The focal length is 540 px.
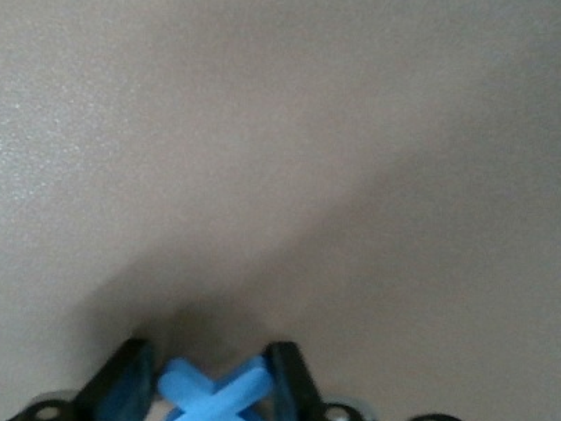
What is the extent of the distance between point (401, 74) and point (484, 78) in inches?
0.87

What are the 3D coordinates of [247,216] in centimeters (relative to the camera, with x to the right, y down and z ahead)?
(-0.9, 0.2, 14.7)

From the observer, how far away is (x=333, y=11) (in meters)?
0.135

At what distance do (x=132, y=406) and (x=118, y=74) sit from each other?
9.0 cm

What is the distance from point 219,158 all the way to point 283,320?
0.050 meters

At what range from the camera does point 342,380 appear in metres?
0.161

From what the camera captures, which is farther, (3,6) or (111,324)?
(111,324)

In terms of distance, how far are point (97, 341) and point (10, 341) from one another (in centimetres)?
2.5

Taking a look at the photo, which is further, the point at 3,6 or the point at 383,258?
the point at 383,258

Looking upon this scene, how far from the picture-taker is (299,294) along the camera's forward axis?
0.153 metres

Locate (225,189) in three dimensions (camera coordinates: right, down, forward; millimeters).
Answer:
(-15, -6, 145)

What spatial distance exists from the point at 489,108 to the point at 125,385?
120mm

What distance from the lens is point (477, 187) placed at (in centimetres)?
14.9

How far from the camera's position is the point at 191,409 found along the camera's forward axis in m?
0.149

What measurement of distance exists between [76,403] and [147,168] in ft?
0.196

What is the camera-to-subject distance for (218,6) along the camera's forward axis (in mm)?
133

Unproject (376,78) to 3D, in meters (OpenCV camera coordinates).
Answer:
(0.025, -0.035, 0.140)

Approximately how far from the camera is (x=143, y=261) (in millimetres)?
148

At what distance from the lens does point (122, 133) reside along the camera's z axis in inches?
5.47

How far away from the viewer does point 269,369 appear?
15.1 centimetres
